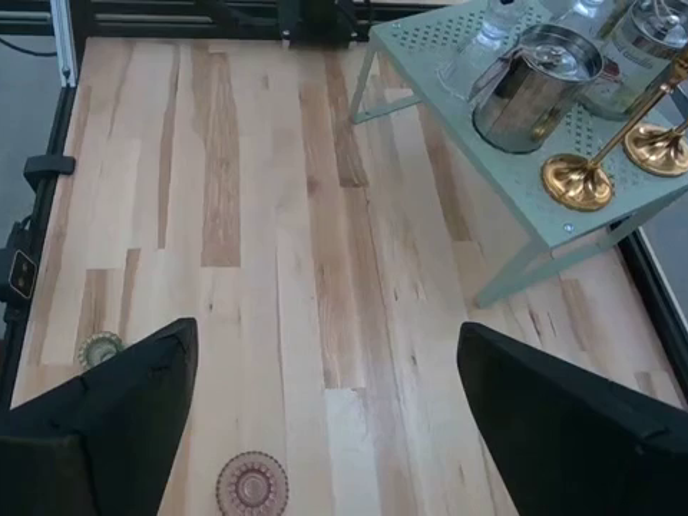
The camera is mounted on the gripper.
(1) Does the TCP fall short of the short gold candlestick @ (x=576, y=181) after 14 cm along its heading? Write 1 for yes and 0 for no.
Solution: 1
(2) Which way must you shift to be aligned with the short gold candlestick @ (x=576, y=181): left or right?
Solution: Right
